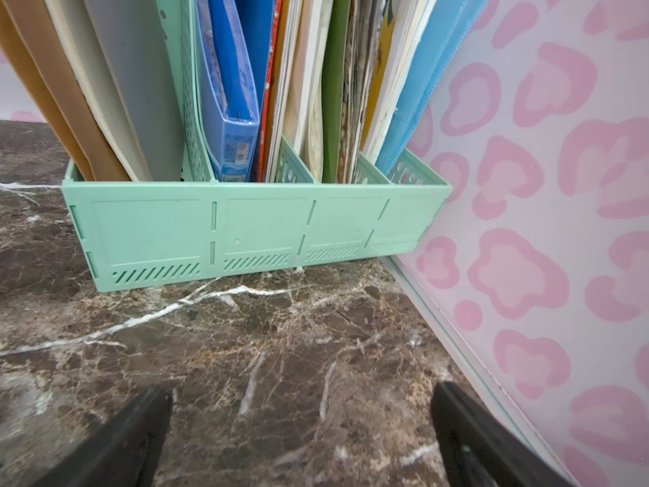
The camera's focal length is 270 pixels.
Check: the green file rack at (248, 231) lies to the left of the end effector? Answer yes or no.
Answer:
yes
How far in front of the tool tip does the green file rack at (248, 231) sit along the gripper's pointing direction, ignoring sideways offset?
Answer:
14.0 centimetres
